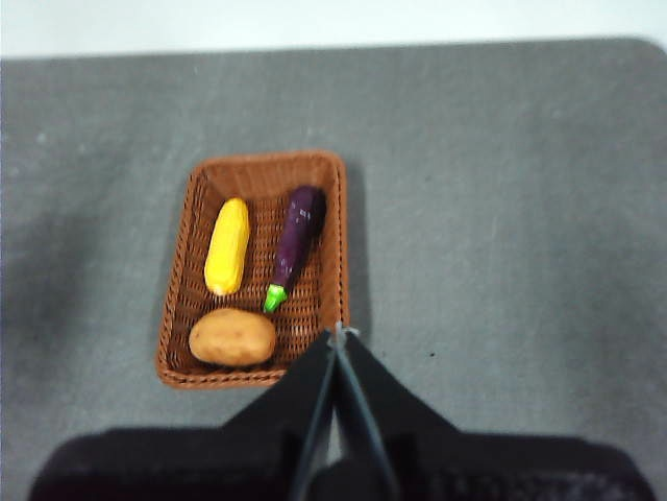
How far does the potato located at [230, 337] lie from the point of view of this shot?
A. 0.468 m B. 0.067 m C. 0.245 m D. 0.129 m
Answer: A. 0.468 m
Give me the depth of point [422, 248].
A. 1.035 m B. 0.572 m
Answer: B. 0.572 m
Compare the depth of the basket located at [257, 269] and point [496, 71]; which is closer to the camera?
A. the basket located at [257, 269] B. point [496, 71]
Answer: A. the basket located at [257, 269]
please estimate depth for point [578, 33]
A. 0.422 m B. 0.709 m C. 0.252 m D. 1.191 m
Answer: B. 0.709 m
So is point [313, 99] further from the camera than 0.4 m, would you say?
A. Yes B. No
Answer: A. Yes
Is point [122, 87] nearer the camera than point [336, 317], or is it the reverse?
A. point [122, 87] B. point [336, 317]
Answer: B. point [336, 317]
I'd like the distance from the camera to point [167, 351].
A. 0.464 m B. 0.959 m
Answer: A. 0.464 m
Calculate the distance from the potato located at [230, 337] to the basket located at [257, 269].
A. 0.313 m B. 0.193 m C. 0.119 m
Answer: C. 0.119 m
